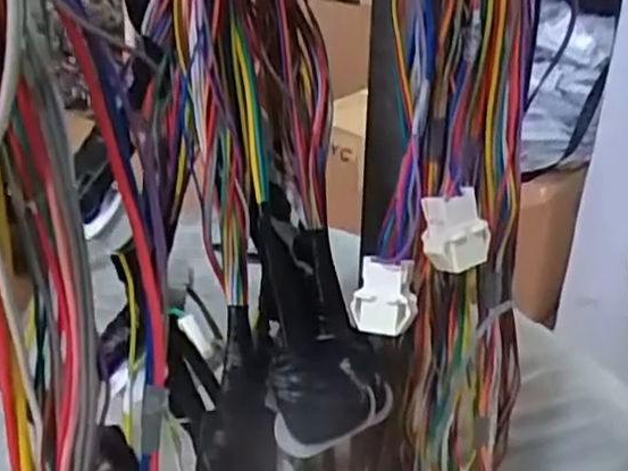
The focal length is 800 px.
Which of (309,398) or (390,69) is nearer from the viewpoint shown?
(309,398)

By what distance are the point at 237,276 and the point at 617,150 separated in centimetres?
111.8

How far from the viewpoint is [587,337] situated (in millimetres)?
1307

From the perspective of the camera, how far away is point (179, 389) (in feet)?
1.310

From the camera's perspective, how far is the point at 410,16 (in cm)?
32.2

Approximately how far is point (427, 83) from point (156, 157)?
0.423ft

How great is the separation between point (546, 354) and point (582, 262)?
0.713 m

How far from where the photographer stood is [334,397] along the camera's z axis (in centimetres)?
33.0

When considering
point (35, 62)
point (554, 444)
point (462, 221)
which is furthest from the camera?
point (554, 444)

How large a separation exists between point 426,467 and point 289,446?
0.120 m

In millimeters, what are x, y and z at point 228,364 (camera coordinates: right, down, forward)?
(-36, 56, 345)

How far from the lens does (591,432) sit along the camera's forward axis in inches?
25.56

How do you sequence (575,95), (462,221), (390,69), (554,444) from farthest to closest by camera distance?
(575,95)
(554,444)
(390,69)
(462,221)

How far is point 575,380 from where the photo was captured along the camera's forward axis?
66.4cm

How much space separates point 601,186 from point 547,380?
2.537 feet

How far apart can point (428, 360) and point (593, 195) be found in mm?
1047

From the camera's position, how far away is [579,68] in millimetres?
1471

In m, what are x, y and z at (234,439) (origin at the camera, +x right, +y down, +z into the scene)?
(-0.034, 0.088, 0.343)

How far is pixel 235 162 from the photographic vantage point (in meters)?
0.335

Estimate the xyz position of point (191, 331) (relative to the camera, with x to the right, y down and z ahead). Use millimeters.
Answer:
(-49, 39, 323)

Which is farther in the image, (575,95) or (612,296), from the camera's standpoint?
(575,95)

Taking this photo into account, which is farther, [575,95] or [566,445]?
[575,95]

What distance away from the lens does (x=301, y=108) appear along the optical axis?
0.397 m
